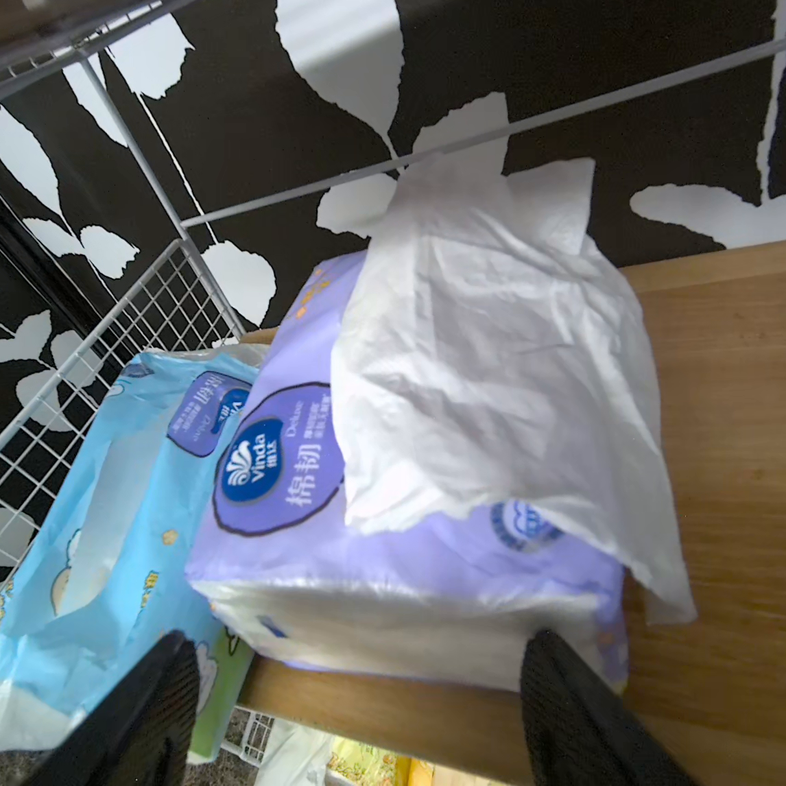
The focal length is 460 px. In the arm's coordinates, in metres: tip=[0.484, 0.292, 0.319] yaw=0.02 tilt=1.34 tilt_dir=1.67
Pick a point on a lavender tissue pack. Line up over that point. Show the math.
Lavender tissue pack: at (430, 601)
Spot straight below the gripper: (419, 727)
Error right in the image ≈ 0.016 m
Error up in the image ≈ 0.007 m
Image right, in the arm's axes = (cos(yaw), sin(yaw)) = (cos(0.02), sin(0.02)) = (1.000, 0.020)
Image up, in the arm's axes = (-sin(yaw), cos(yaw)) = (-0.020, 1.000)
Move = error right × image right + error up × image up = 0.016 × (1.000, 0.020) + 0.007 × (-0.020, 1.000) = (0.016, 0.007) m
Target = tip + move = (0.484, 0.292) + (0.016, 0.007) = (0.500, 0.299) m
Distance to move = √(0.016² + 0.007²) = 0.017 m
Lined up before the move (within 0.02 m)? 0.017 < 0.02, so yes
